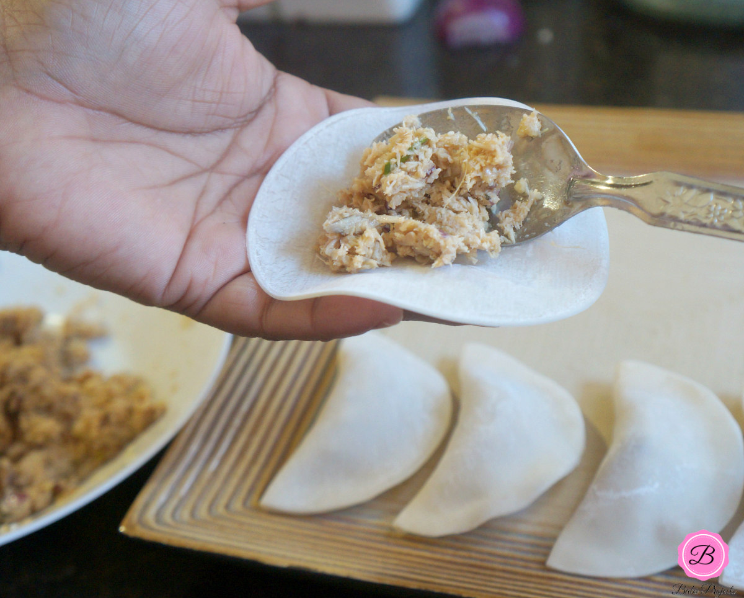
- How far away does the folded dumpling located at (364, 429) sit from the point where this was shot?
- roughly 255 millimetres
